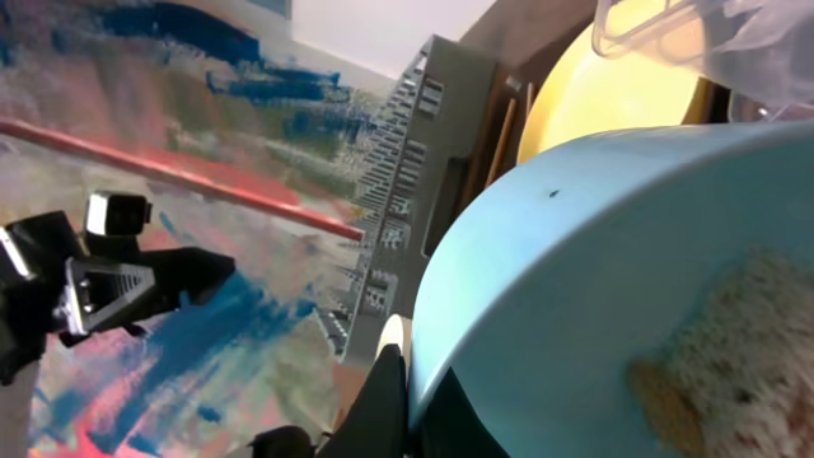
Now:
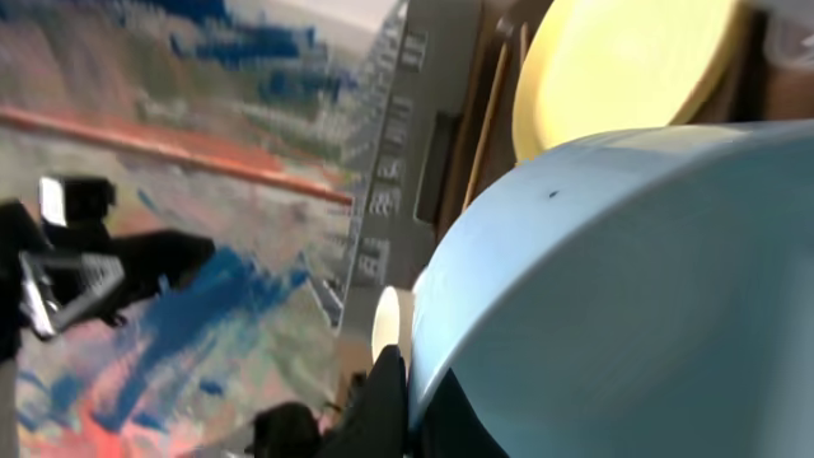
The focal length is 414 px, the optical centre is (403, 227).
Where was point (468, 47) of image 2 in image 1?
[480, 100]
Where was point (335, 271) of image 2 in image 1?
[342, 302]
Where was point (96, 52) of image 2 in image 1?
[138, 85]
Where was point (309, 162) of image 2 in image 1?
[325, 197]
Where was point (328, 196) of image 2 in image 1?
[340, 230]
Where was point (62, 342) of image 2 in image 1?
[71, 356]
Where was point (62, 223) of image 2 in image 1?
[104, 235]
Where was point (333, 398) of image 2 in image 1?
[331, 430]
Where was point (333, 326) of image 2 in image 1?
[338, 353]
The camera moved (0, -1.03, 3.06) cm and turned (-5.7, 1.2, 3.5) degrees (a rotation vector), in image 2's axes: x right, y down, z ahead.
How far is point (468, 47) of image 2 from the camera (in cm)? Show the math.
Match in image 1: (480, 100)
Lens distortion: small
Without the rotation = (480, 100) rotated by (5.7, -1.2, -3.5) degrees = (464, 50)
Disparity in x = 464 − 468 = -4 px, too small to triangulate
Estimated depth ≈ 54.7 cm
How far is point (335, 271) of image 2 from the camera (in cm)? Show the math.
Match in image 1: (342, 302)
Lens distortion: small
Without the rotation = (342, 302) rotated by (5.7, -1.2, -3.5) degrees = (337, 264)
Disparity in y = 264 − 271 = -7 px, too small to triangulate
Estimated depth ≈ 108.1 cm
